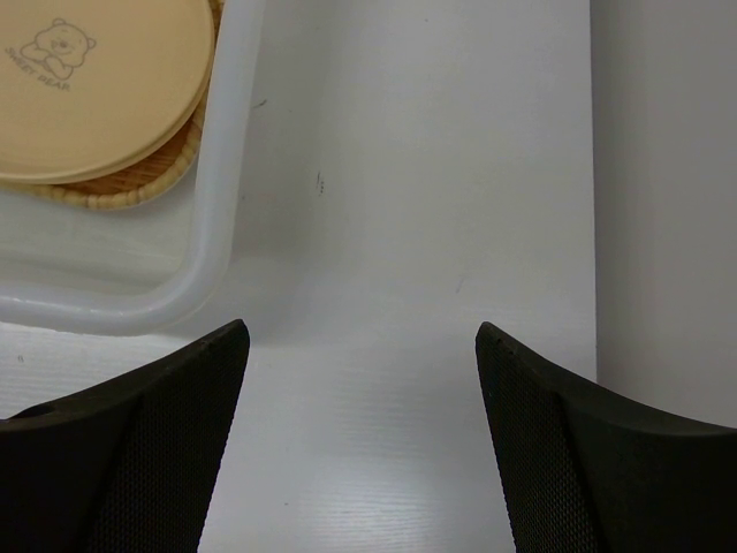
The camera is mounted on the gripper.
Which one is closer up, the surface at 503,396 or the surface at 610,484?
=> surface at 610,484
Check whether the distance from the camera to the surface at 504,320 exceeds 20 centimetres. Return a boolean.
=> true
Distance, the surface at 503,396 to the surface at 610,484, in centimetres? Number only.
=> 5.3
